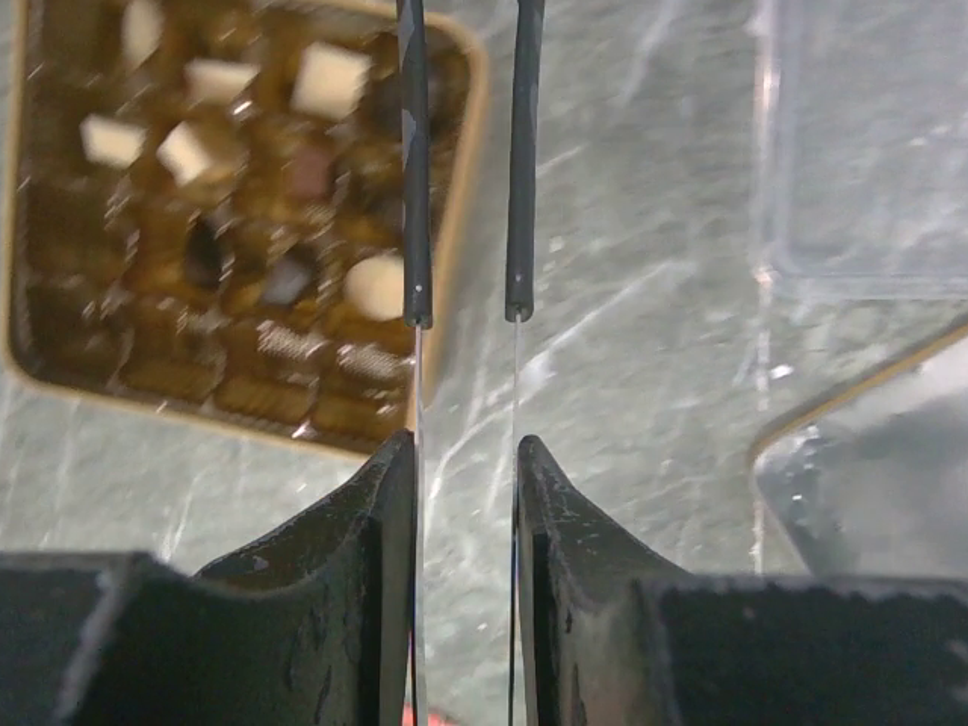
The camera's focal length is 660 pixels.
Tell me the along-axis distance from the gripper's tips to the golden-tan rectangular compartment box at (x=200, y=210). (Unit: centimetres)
approximately 13.9 centimetres
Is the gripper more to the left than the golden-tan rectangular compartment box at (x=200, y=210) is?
no
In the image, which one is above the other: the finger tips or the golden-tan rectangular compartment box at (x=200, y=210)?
the golden-tan rectangular compartment box at (x=200, y=210)
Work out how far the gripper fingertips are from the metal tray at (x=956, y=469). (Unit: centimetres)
approximately 30.4 centimetres
